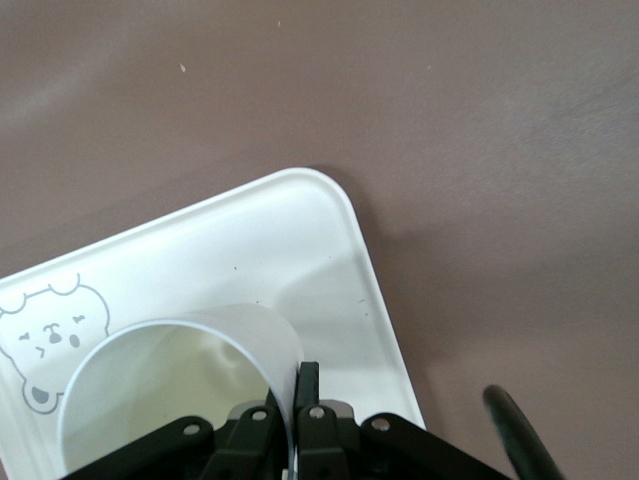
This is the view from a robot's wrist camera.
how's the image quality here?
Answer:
a bit soft and grainy
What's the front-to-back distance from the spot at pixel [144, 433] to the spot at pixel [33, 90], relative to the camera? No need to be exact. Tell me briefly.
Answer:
I'd say 95 mm.
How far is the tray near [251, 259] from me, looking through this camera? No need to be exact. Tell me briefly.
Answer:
238 mm from the camera.
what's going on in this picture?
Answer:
a black gripper is holding the rim of a white cup over a white tray with a cartoon animal drawn on it, all on a brownish surface.
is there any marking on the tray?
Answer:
yes, there's a simple grey line drawing of a cartoon animal on it.
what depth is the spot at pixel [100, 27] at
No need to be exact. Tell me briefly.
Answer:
Close to 246 mm.
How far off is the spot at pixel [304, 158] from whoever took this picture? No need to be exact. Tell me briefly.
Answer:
227 mm, roughly.
